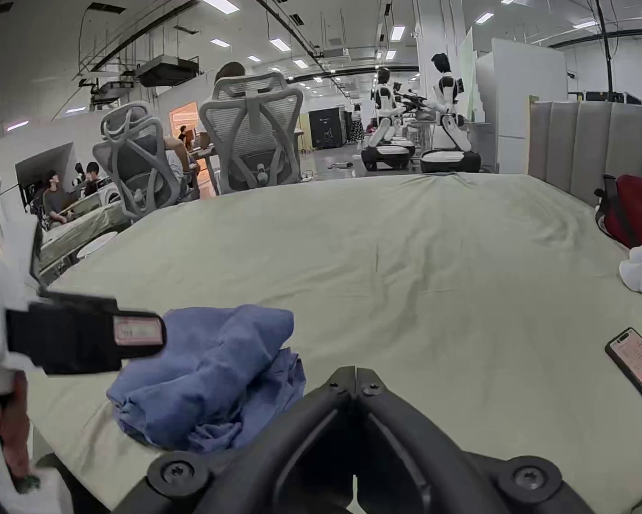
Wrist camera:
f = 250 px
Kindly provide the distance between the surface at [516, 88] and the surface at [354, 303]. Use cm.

~323.8 centimeters

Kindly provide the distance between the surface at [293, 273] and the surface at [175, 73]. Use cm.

~758.2 centimeters

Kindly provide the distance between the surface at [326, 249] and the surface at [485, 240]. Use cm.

~31.4 centimeters

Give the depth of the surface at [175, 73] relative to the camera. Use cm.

~486.7 centimeters

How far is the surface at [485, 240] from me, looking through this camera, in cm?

~42.1 centimeters

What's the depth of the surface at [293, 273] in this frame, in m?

~0.433 meters

